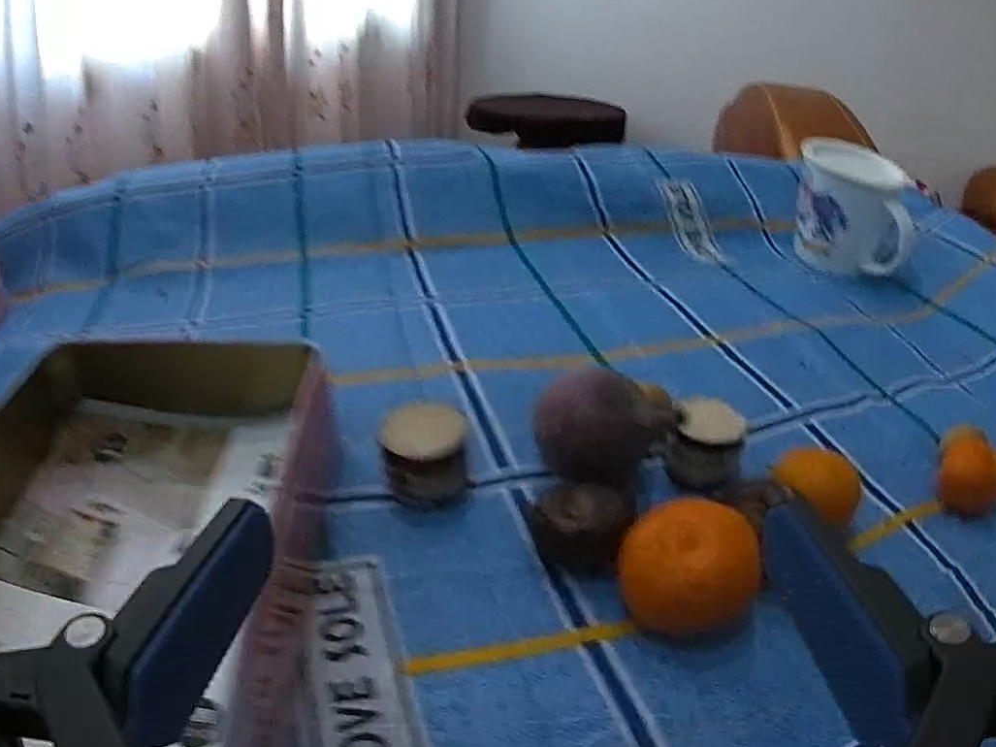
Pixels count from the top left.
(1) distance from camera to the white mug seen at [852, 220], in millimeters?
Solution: About 418 mm.
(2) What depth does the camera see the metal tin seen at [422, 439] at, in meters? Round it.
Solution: 0.22 m, roughly.
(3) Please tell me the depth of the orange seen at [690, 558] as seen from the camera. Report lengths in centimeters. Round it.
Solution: 17 cm.
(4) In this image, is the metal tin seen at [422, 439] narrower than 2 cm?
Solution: No
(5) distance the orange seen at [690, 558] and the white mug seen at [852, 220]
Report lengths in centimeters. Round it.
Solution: About 37 cm, straight-line.
